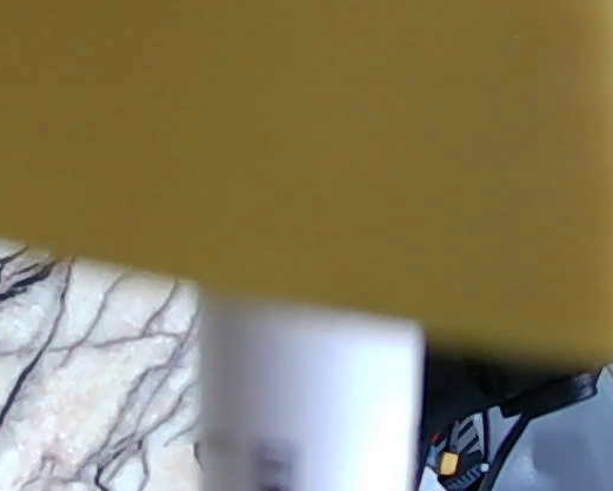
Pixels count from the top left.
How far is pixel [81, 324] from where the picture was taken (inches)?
12.7 inches
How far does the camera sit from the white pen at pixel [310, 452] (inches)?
1.9 inches
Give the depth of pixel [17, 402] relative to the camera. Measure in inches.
11.1 inches
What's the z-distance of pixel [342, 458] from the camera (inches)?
1.9 inches
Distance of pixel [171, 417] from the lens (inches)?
13.3 inches
